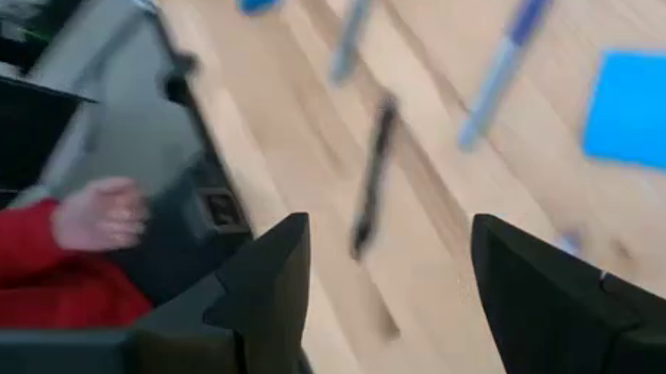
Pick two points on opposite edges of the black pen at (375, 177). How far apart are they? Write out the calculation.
Real size ≈ 14.1 cm
Edge pixels: (358, 260), (392, 95)
Size in the image = √((392 − 358)² + (260 − 95)²) = 168 px
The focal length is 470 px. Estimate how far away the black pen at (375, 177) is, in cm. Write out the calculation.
Distance from the camera = focal length × real size ÷ size in the image = 470 × 14.1 ÷ 168 = 39.4 cm
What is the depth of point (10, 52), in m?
0.68
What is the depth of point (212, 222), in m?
0.42
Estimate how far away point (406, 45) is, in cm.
39.3
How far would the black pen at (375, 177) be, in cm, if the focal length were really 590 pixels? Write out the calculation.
Distance from the camera = focal length × real size ÷ size in the image = 590 × 14.1 ÷ 168 = 49.5 cm
